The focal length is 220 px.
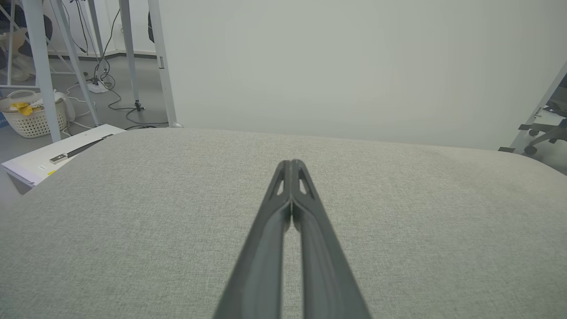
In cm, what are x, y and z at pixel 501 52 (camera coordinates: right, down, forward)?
(57.0, -26.1, 53.1)

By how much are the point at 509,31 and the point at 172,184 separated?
2.705ft

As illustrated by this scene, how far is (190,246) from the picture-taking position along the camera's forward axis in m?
0.214

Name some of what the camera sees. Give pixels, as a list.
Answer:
- laundry basket (29,117)

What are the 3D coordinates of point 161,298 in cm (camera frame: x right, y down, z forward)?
(-10.0, 12.1, 17.5)

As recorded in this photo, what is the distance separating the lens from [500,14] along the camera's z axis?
48.7 centimetres

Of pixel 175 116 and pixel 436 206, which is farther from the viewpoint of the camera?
pixel 175 116

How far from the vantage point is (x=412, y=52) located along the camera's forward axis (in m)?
0.543

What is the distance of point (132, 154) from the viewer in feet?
1.118

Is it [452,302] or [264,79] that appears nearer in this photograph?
[452,302]

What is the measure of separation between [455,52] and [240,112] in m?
0.598

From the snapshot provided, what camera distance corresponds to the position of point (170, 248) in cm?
21.0

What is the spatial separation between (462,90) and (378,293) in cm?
64.7

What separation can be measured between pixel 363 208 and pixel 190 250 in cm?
20.8

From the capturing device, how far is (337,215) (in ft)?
0.867

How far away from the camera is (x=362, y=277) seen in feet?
0.674

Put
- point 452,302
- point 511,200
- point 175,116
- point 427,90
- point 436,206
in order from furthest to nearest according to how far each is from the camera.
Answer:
point 175,116 > point 427,90 > point 511,200 > point 436,206 > point 452,302

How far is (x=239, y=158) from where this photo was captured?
348mm
